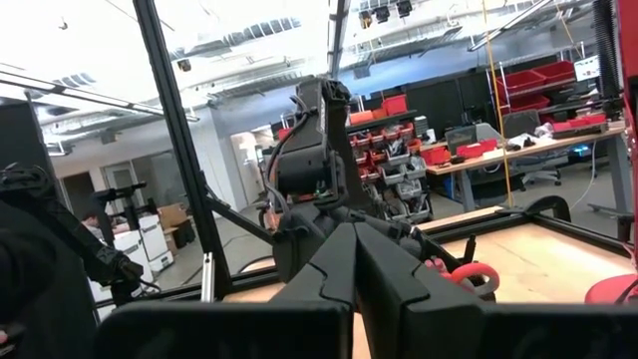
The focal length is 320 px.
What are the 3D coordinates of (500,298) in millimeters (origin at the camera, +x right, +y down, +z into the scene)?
(264, 171, 467)

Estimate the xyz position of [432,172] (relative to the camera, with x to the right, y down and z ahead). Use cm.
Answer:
(81.2, -7.1, 234.0)

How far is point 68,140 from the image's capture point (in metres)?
4.496

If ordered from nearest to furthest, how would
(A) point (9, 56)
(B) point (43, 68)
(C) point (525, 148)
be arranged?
(C) point (525, 148) < (A) point (9, 56) < (B) point (43, 68)

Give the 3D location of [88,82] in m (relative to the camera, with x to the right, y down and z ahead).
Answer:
(-2.845, -1.217, 3.892)

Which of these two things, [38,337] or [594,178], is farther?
[594,178]

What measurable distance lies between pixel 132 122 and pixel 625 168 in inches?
220.04

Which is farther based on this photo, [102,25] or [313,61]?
[313,61]

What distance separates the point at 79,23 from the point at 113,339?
4073mm

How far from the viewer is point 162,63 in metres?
0.686

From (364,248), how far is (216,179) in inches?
200.60

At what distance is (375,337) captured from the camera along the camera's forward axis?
0.258ft

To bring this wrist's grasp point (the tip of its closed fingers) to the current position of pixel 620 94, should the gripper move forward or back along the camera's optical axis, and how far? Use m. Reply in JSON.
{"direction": "forward", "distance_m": 0.110}

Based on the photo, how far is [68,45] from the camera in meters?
3.233

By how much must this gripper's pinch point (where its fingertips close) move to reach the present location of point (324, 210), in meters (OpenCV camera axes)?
(-0.006, 0.013, 0.236)

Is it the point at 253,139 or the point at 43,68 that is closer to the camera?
the point at 43,68

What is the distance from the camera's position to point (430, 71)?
4.794m

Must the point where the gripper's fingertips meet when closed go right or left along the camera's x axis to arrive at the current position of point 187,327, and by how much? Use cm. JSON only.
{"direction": "left", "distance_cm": 2.5}

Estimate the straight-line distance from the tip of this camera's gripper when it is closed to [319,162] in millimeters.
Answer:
259

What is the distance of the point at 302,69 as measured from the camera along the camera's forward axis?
4.835m

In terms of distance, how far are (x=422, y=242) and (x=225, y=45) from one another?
414.5cm

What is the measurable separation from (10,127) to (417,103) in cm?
418.6

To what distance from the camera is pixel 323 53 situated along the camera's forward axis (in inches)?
184.70

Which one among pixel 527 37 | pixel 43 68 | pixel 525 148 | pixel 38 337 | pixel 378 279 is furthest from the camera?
pixel 527 37

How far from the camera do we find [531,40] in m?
4.481

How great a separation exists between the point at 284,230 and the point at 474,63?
17.580 feet

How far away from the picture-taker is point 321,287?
6.3cm
